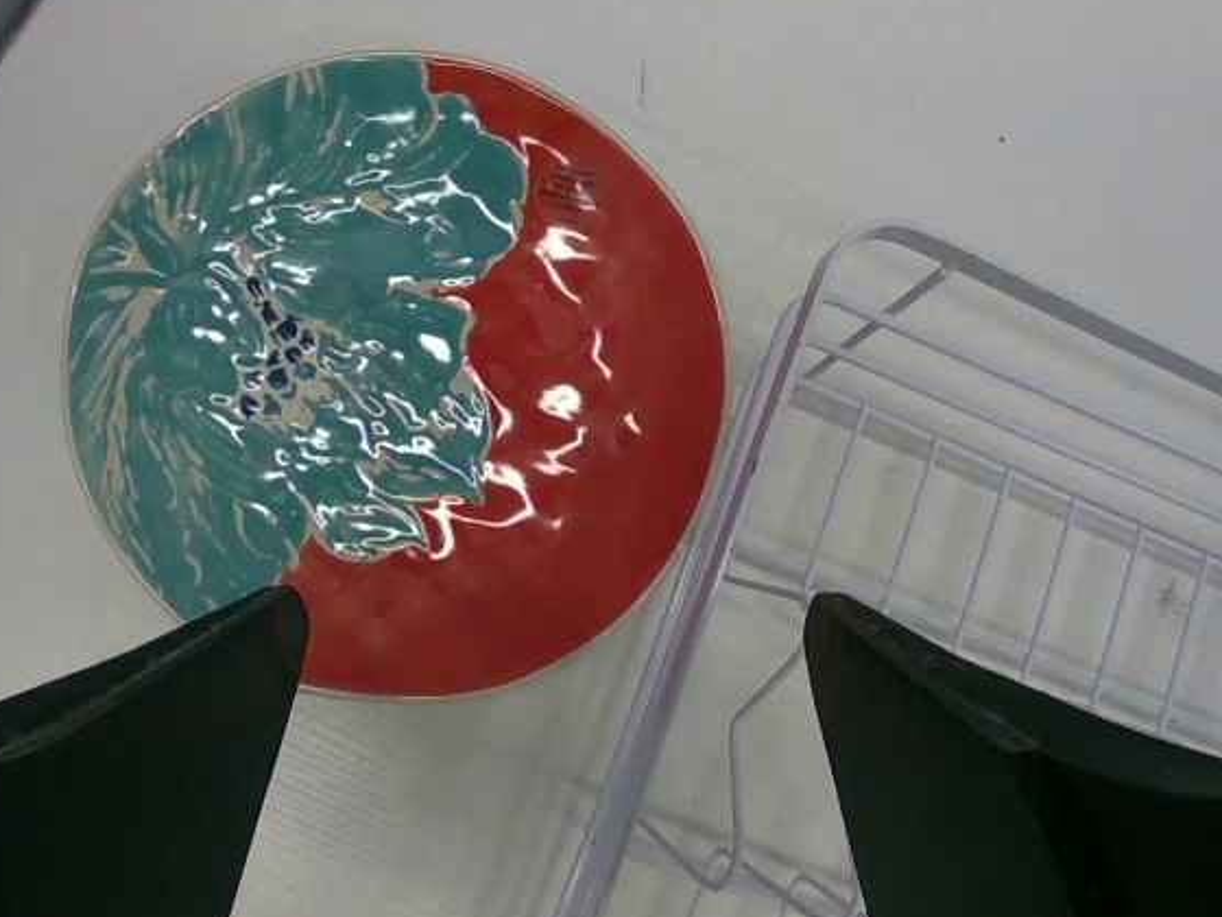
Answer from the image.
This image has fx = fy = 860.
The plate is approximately 0.210 m in width.
